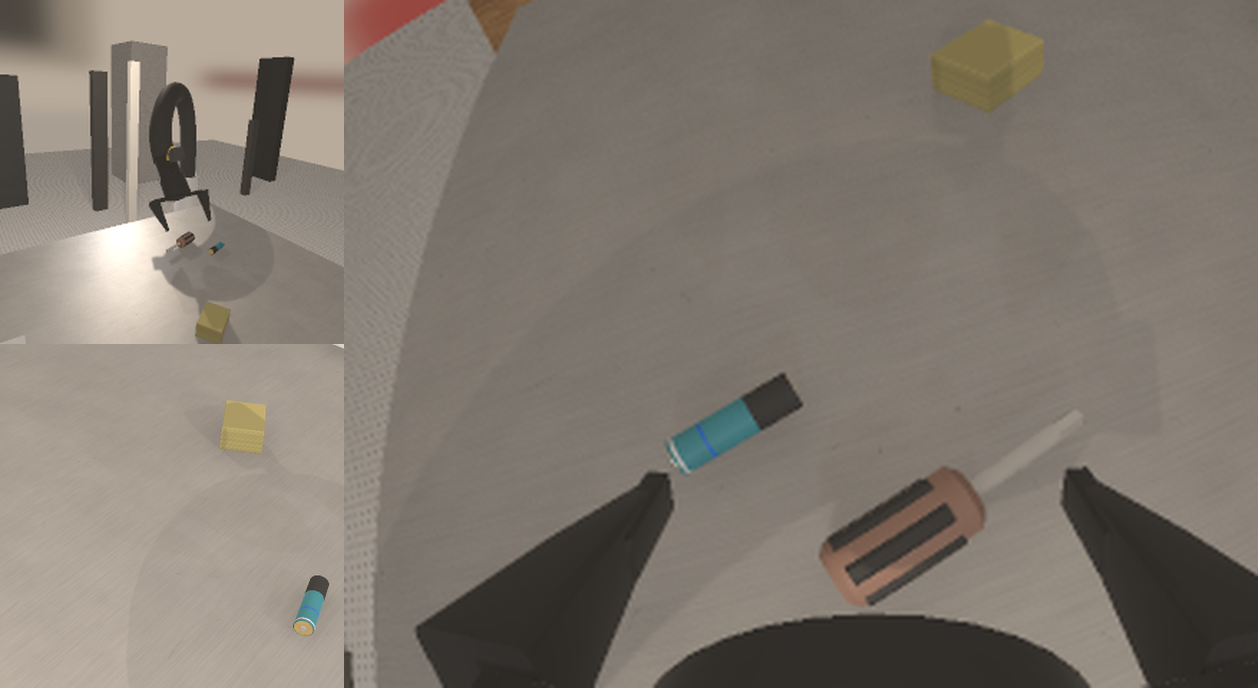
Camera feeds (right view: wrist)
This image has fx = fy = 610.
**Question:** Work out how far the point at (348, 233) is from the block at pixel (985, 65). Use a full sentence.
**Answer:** Taking depth into account, the point at (348, 233) and the block at pixel (985, 65) are 248.6 cm apart.

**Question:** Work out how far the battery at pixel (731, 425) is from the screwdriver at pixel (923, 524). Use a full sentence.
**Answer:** Taking depth into account, the battery at pixel (731, 425) and the screwdriver at pixel (923, 524) are 7.7 cm apart.

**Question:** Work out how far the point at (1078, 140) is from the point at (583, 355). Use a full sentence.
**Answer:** Taking depth into account, the point at (1078, 140) and the point at (583, 355) are 25.6 cm apart.

